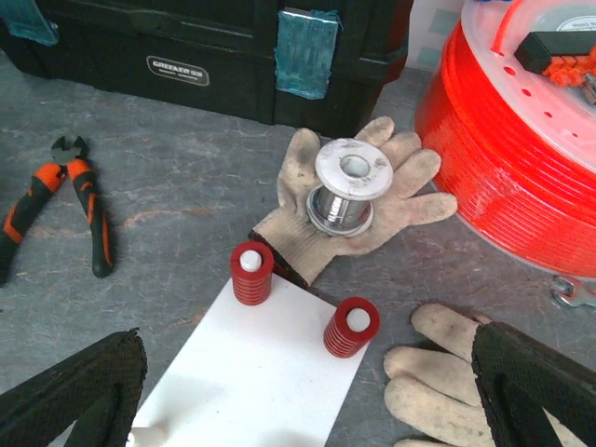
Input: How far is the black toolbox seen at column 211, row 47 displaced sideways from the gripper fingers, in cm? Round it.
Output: 8 cm to the left
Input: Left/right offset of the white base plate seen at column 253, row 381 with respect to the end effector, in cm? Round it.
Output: 3 cm to the left
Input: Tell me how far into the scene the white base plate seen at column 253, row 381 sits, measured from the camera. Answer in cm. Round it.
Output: approx. 26 cm
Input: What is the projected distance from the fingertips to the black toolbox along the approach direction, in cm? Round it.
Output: approx. 26 cm
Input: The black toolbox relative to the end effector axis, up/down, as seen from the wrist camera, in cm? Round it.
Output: 7 cm up
